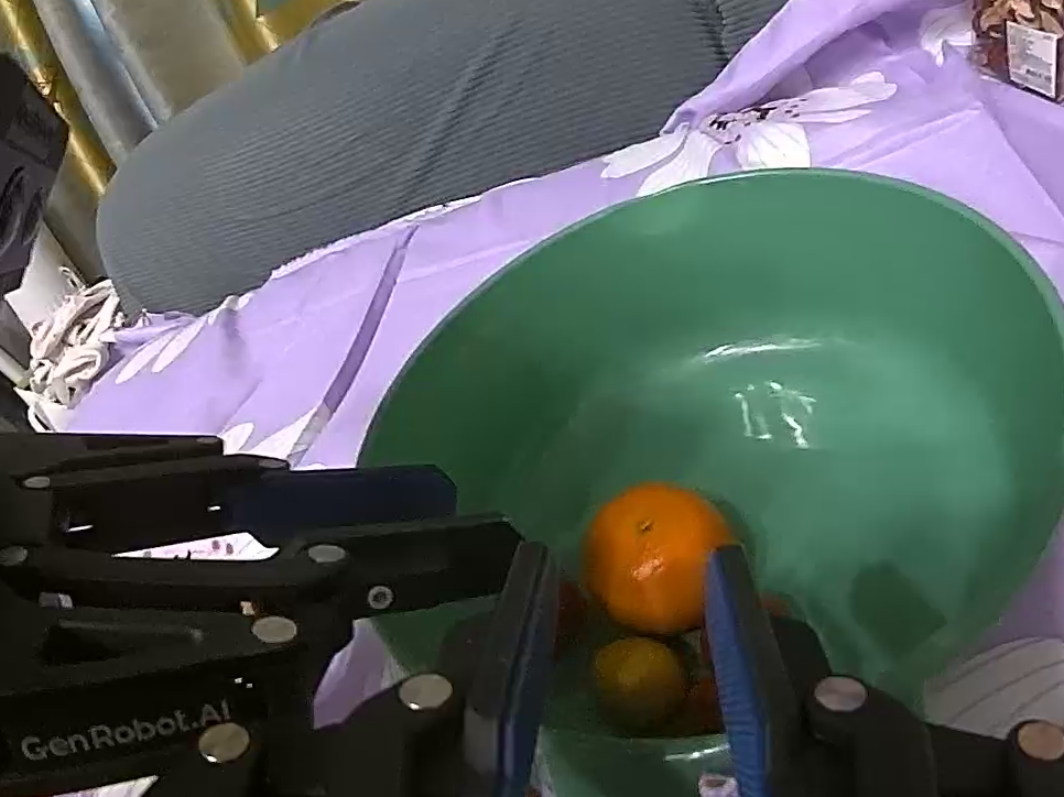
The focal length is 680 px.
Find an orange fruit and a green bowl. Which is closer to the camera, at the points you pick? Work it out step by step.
Orange fruit: pixel (652, 537), depth ≈ 18.5 cm
Green bowl: pixel (836, 353), depth ≈ 24.9 cm
Compare the depths: 18.5 < 24.9
Answer: orange fruit
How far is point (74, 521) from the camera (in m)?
0.110
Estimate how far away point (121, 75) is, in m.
0.811
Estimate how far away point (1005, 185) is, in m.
0.296
